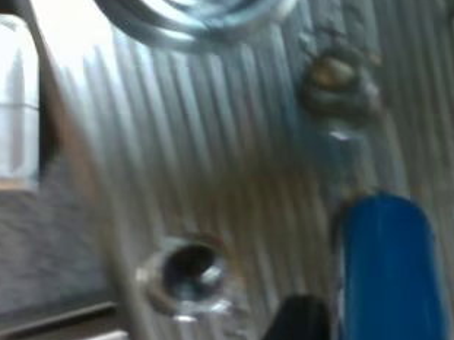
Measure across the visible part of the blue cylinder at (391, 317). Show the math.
Physical size ≈ 1.4 cm
Edges: (339, 317), (445, 317)
Size in the image = 445 − 339 = 106 px
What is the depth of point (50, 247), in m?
0.232
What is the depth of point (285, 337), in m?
0.098
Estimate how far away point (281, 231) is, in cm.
17.7
